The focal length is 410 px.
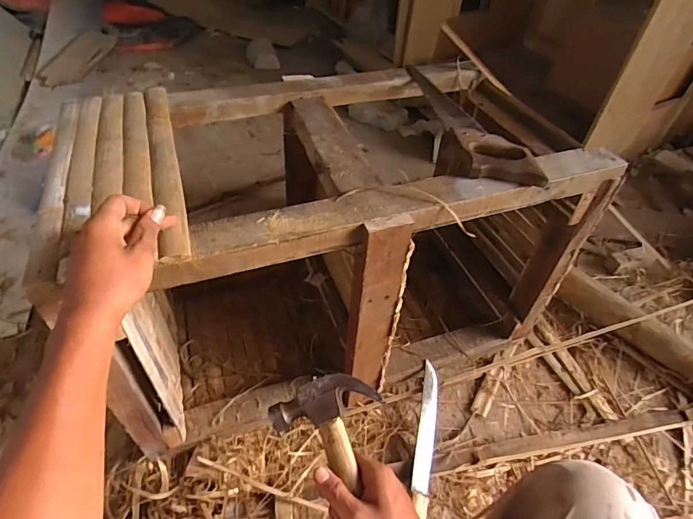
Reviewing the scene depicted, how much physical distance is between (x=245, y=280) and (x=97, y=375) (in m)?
0.712

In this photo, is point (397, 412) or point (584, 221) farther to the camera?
point (397, 412)

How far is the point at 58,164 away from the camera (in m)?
0.529

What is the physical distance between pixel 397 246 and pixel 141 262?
0.290m

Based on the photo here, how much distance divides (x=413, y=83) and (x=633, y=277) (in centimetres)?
75.8

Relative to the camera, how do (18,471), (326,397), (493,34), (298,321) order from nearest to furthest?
(18,471), (326,397), (298,321), (493,34)

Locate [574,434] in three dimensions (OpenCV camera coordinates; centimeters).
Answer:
(43.3, 33.2, 78.7)

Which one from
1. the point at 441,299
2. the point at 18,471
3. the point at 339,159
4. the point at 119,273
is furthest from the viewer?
the point at 441,299

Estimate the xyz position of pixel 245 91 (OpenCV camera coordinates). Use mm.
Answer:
(-177, -295, 727)

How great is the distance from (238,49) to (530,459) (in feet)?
6.428

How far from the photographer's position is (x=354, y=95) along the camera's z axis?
782 millimetres

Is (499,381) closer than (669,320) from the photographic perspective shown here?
Yes

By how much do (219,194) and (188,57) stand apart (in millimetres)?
993

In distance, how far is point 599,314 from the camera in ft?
3.085

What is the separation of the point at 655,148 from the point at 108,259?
1.769m

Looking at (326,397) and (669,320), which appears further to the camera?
(669,320)

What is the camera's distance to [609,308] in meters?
0.914

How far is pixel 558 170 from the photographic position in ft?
1.935

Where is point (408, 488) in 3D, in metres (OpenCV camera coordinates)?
(0.107, 0.394, 0.711)

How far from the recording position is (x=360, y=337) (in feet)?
2.079

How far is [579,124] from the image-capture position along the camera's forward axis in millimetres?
1634

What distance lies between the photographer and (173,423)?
0.659m

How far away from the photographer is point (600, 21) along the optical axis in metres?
1.516
